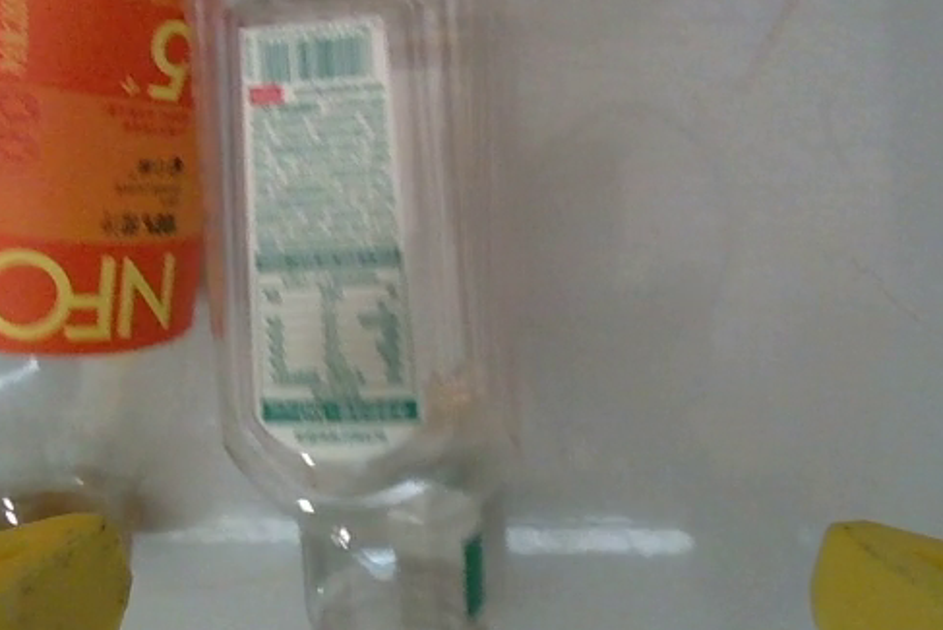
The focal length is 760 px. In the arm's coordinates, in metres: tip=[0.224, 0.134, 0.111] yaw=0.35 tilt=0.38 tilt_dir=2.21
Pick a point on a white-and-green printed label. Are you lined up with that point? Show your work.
White-and-green printed label: pixel (339, 264)
Going straight down, the gripper lands at: (513, 380)
Offset right in the picture ≈ -0.028 m
Offset up in the picture ≈ 0.032 m
Picture right, in the arm's axes = (cos(yaw), sin(yaw)) = (cos(0.35), sin(0.35)) = (0.939, 0.343)
Picture up, in the arm's axes = (-sin(yaw), cos(yaw)) = (-0.343, 0.939)
Move = offset right · picture right + offset up · picture up = -0.028 · (0.939, 0.343) + 0.032 · (-0.343, 0.939) = (-0.037, 0.020) m
Target = tip + move = (0.224, 0.134) + (-0.037, 0.020) = (0.187, 0.154) m
Length of the move = √((-0.037)² + 0.020²) = 0.042 m
Lined up (within 0.02 m)? 0.042 ≥ 0.02, so no
